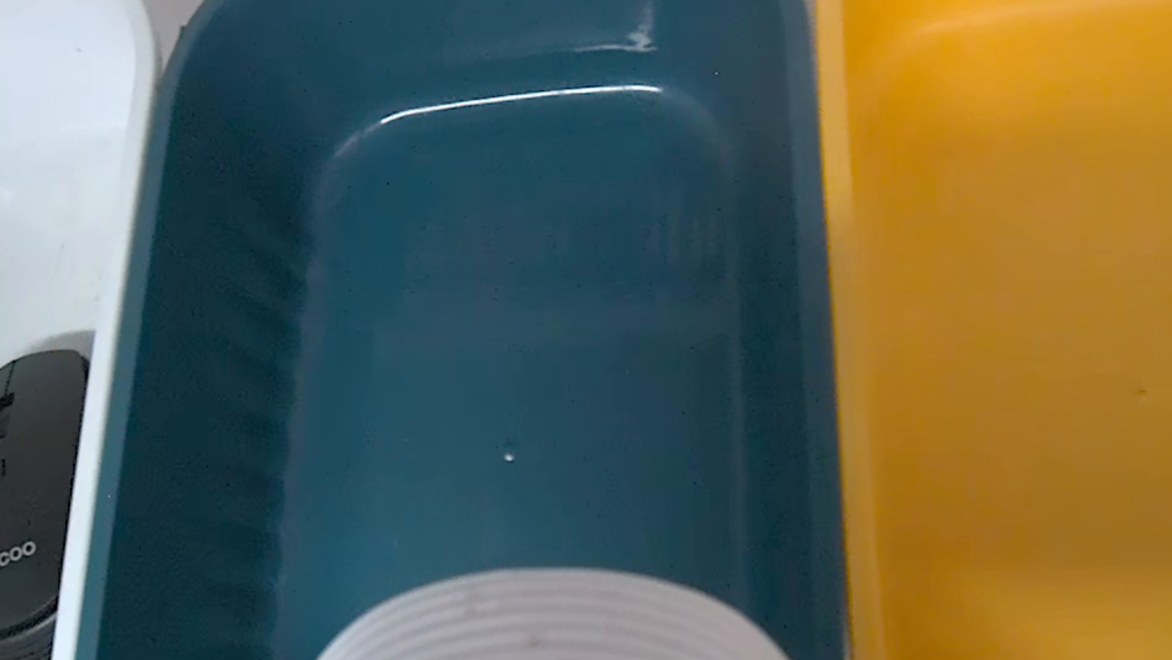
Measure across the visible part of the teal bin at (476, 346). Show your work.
True size ≈ 16.6 cm
Opposite edges: (105, 445), (832, 404)
Size in the image = sqrt((832 - 105)^2 + (445 - 404)^2) = 728 px
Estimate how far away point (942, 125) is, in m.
0.239
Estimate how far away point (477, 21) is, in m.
0.242
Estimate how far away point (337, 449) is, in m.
0.249
